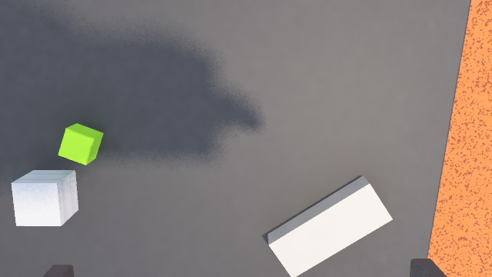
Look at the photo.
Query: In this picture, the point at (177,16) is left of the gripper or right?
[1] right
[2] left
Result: [2]
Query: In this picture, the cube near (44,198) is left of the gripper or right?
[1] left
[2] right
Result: [1]
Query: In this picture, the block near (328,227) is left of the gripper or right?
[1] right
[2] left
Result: [1]
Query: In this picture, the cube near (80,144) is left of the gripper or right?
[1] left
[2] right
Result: [1]
